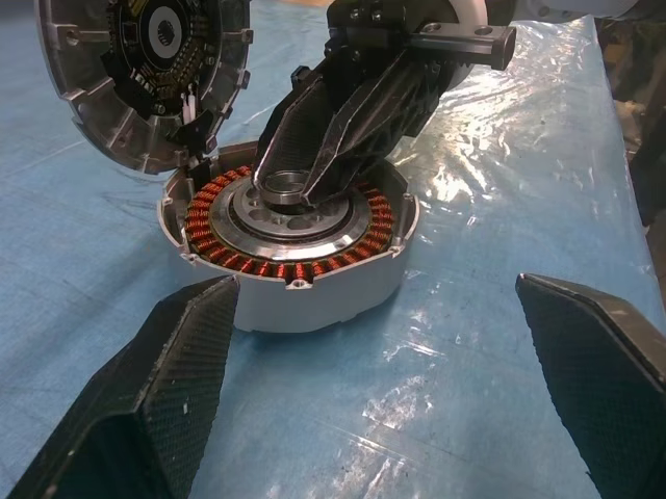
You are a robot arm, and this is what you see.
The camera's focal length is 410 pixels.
From the viewpoint of this photo, the point at (237, 57) is 16.9 cm away.
The distance between the camera and the point at (535, 441) comes out to 12.3 cm.
With the point at (290, 222) set to zero depth, the point at (416, 277) sits at 2.8 cm.
